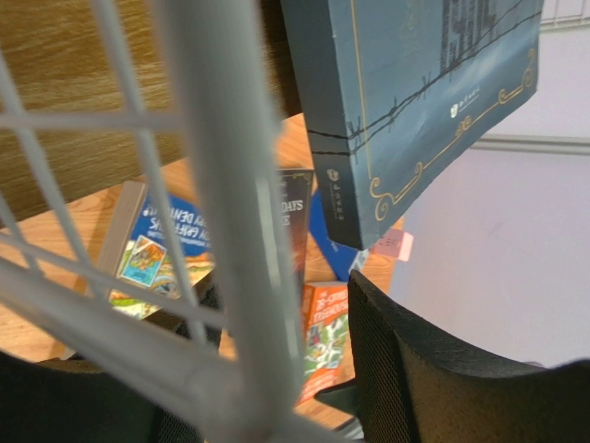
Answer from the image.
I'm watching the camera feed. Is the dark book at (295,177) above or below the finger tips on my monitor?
above

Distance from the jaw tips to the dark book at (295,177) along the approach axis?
12.5 inches

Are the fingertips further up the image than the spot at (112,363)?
yes

